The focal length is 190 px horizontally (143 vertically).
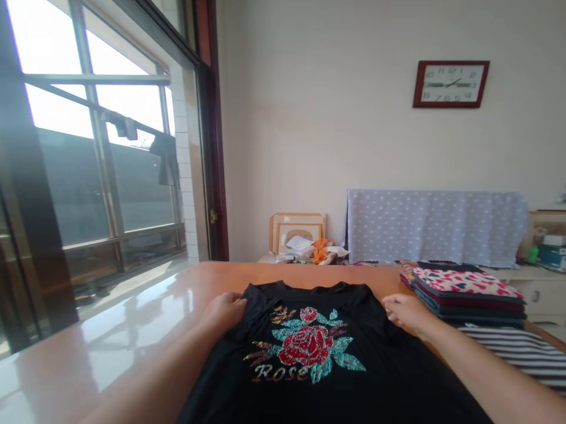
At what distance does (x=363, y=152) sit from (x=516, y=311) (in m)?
1.623

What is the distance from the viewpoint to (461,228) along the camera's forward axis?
1.220 m

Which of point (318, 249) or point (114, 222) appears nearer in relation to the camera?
point (318, 249)

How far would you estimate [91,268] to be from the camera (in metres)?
1.889

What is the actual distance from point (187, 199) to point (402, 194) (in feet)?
5.325

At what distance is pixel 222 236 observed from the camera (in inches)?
63.01

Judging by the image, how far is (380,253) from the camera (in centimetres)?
135.0

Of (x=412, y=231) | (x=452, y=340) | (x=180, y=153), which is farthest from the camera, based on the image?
(x=180, y=153)

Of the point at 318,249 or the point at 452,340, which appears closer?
the point at 452,340

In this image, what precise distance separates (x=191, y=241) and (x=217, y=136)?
1086mm

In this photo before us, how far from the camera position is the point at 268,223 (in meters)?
1.748

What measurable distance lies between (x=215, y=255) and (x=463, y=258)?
1991mm

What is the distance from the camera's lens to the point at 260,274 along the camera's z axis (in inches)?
32.20

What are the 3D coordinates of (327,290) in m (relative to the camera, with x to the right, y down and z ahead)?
(0.156, 0.363, 0.617)

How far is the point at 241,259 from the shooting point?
1.730 m

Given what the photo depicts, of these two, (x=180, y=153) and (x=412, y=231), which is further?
(x=180, y=153)

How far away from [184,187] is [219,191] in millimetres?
271

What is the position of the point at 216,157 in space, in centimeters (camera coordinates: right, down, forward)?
(-44.6, -50.7, 145.6)

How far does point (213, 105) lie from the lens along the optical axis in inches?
54.23

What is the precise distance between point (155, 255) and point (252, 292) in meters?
1.496

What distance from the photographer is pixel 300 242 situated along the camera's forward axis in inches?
62.15

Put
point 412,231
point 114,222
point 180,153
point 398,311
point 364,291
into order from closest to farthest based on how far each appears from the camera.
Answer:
point 398,311, point 364,291, point 412,231, point 180,153, point 114,222

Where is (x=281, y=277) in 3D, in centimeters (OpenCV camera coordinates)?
(0.1, 35.8, 77.2)
